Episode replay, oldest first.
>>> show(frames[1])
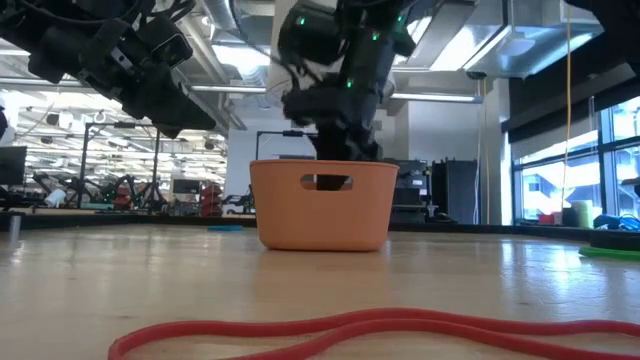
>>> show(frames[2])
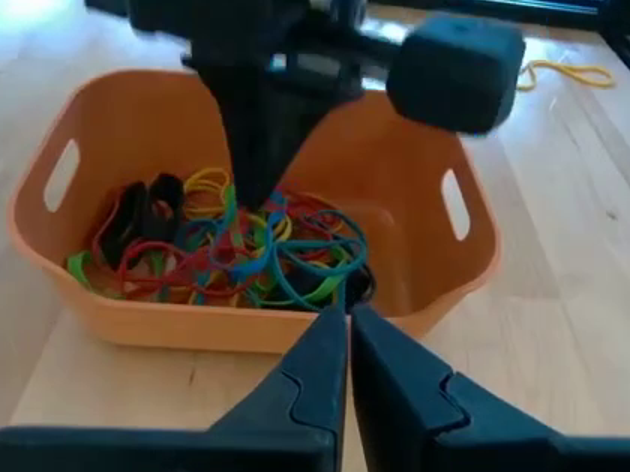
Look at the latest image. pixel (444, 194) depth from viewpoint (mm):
273
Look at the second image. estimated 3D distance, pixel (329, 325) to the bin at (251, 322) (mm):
115
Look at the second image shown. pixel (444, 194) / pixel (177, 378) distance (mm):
171
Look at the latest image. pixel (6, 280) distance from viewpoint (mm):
249
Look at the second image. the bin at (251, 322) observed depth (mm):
203
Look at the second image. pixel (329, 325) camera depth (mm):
93
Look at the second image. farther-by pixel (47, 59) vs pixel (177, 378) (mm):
184
